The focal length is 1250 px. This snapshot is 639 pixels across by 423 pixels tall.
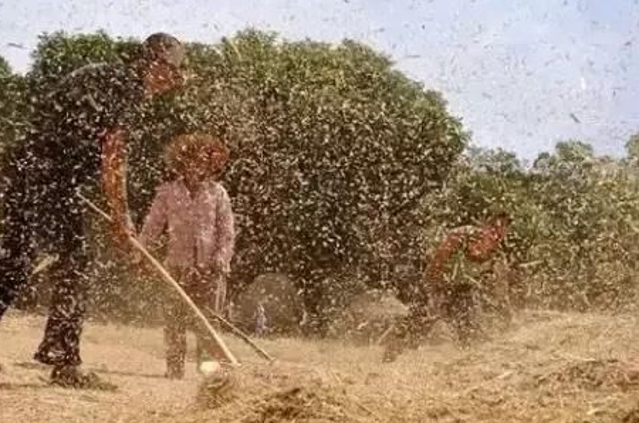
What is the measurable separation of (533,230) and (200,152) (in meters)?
9.94

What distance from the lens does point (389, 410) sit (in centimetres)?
481

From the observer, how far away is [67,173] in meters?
6.50

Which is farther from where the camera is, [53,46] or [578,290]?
[53,46]

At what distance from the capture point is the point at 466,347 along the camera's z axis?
31.3 ft

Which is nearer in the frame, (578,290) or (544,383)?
(544,383)

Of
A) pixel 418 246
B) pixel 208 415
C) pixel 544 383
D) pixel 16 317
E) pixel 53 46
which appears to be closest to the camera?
pixel 208 415

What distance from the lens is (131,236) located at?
690 cm

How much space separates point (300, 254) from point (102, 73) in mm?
10358

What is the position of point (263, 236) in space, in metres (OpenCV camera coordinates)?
(-0.76, 0.34, 16.98)

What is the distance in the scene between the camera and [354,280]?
16071mm

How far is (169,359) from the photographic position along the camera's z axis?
7188 millimetres

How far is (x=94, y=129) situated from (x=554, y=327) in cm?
447

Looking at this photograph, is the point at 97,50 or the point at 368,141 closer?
the point at 368,141

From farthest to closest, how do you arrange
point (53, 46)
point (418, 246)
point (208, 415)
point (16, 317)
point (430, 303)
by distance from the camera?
point (53, 46) → point (418, 246) → point (16, 317) → point (430, 303) → point (208, 415)

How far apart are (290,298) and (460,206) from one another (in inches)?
144

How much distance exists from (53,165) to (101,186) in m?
0.28

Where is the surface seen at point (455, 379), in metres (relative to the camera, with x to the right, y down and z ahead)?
(0.68, 0.84, 6.26)

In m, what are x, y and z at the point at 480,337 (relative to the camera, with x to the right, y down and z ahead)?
(1.28, 1.00, 9.92)

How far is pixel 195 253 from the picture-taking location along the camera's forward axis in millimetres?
7578

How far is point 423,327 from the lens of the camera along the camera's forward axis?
9.76 metres

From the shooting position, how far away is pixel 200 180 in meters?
7.82

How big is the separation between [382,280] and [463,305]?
20.1 ft
